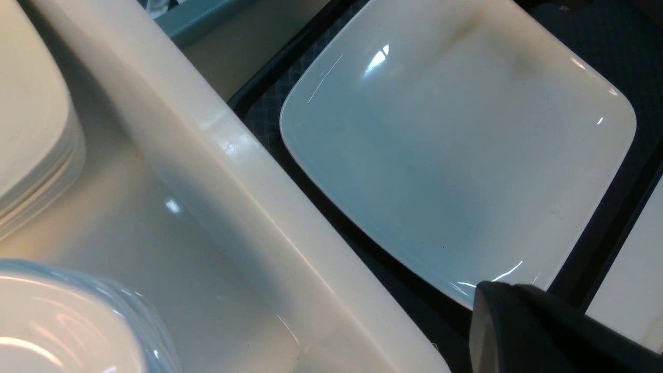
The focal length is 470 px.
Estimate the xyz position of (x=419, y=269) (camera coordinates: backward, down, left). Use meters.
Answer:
(-0.345, 0.057, -0.063)

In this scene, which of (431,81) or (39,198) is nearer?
(39,198)

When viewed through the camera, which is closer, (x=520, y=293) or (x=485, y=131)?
(x=520, y=293)

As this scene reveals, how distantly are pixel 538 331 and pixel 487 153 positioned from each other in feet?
1.006

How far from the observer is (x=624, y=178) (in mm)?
399

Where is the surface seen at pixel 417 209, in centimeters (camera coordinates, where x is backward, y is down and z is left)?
(-35.6, 1.3, -6.4)

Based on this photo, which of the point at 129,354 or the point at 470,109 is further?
the point at 470,109

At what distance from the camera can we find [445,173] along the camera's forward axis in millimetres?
367

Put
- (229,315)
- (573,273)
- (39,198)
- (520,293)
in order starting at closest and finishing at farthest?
(520,293) < (39,198) < (229,315) < (573,273)

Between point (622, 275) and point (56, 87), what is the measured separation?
0.421m

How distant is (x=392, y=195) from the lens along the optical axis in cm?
35.4

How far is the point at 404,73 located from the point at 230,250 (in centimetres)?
19.9

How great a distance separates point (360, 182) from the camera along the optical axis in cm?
35.1

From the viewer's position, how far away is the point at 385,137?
36.4 cm

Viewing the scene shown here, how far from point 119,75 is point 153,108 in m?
0.022

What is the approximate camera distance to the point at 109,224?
30.9 cm

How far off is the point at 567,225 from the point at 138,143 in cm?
32.9

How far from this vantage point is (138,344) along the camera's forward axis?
0.607 ft

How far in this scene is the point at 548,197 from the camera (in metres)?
0.381

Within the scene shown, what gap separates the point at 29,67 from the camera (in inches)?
9.78

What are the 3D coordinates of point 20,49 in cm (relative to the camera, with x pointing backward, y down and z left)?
(-25.0, -7.6, 16.7)

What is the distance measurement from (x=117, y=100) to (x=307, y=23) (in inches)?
6.64

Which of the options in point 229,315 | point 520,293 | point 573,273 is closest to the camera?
point 520,293
